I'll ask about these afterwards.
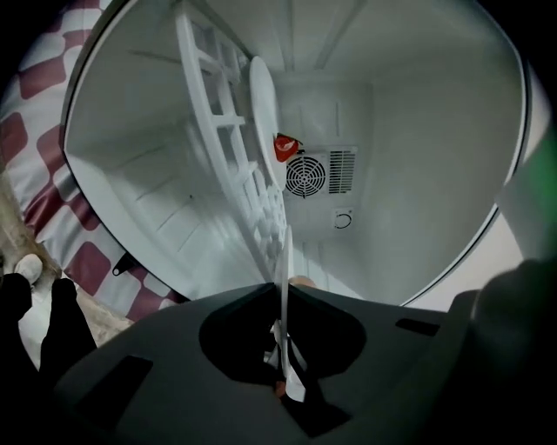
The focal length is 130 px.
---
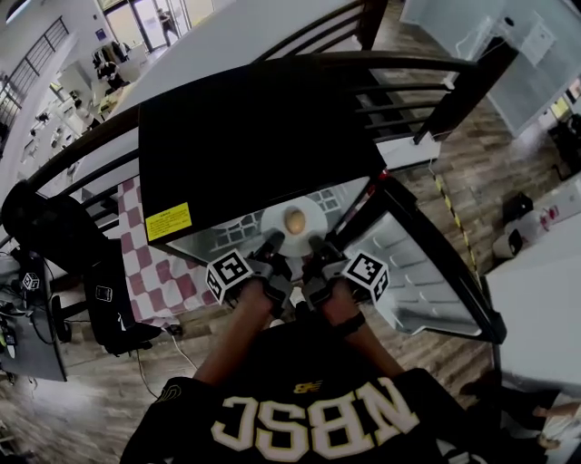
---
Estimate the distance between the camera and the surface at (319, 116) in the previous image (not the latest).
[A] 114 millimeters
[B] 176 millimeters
B
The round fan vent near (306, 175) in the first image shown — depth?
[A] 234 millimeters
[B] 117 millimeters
A
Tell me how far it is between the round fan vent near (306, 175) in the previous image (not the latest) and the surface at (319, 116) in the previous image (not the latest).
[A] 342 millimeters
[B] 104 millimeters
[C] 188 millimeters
B
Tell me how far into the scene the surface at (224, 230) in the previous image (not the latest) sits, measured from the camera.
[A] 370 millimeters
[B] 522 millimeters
A
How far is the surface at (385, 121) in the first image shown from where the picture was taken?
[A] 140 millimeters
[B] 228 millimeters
A
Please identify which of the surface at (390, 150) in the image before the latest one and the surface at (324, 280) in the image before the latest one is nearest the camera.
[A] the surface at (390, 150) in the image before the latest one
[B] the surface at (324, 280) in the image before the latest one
A
